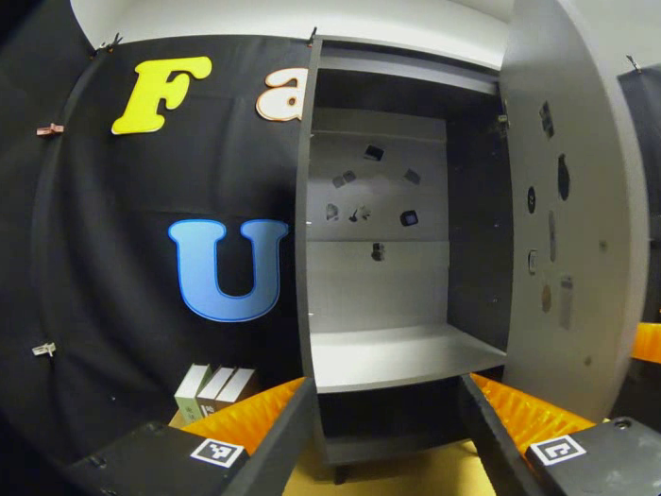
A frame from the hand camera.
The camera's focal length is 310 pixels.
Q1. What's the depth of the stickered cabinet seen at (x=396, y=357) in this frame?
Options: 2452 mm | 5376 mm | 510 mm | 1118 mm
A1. 510 mm

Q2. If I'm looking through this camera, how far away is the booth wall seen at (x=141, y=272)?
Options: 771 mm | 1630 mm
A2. 771 mm

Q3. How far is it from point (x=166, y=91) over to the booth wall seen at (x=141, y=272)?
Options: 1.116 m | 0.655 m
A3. 0.655 m

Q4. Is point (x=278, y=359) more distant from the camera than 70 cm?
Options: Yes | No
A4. Yes

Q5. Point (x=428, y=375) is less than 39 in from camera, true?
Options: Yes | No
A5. Yes

